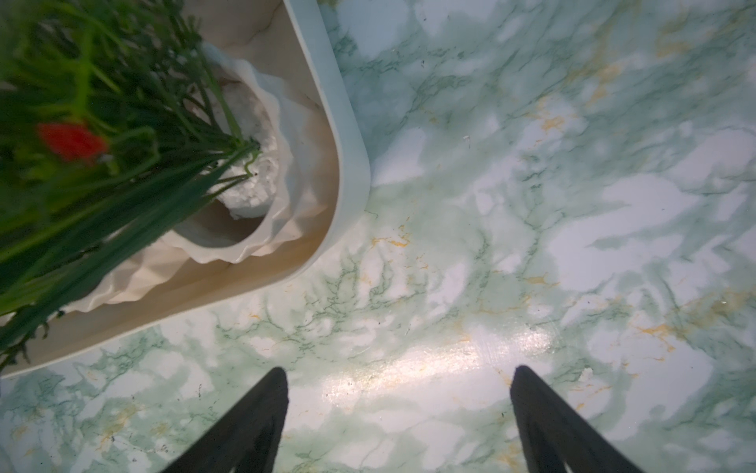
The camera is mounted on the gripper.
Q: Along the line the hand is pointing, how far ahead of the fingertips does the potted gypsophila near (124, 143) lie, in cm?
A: 0.9 cm.
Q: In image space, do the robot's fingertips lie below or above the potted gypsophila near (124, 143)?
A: Below.
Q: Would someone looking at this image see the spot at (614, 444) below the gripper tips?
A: Yes.
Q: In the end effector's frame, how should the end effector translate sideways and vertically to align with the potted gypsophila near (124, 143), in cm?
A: 7.2 cm left and 7.6 cm up.
